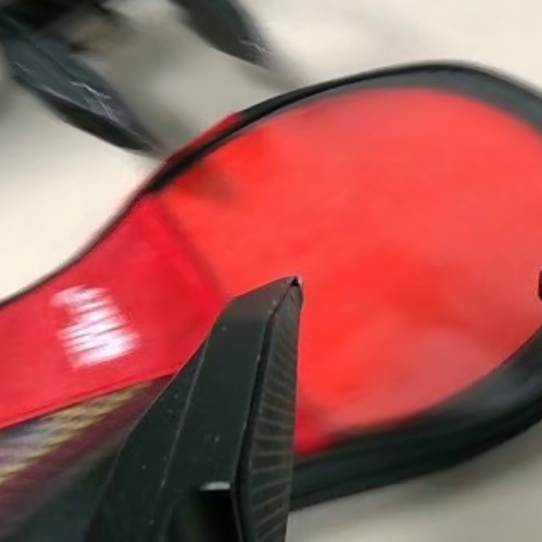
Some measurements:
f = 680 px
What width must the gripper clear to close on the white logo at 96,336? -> ~2 centimeters.
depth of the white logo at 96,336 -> ~23 centimeters.
